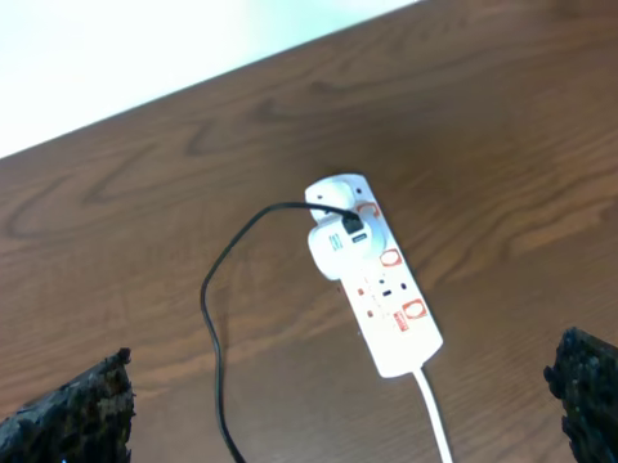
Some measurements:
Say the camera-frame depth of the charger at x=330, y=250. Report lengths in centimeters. 38.5 cm
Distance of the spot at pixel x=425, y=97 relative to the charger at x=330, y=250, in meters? 0.250 m
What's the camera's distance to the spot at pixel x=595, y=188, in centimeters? 43.6 cm
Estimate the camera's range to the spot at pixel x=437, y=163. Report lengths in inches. 18.5 in
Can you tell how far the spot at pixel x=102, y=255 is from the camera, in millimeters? 482 mm
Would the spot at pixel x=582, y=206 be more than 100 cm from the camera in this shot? no
